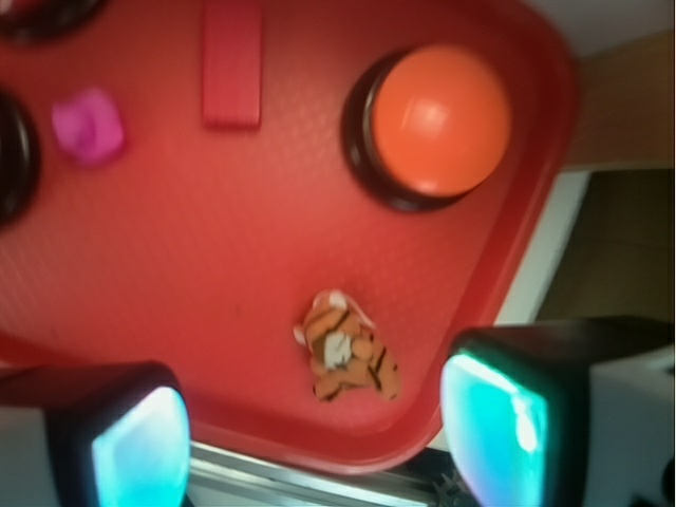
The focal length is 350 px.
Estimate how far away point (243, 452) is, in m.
0.210
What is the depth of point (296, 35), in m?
0.180
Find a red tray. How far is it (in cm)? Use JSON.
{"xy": [182, 254], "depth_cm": 18.8}
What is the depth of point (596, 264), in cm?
21.1
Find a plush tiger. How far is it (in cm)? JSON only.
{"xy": [349, 359], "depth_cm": 17.9}
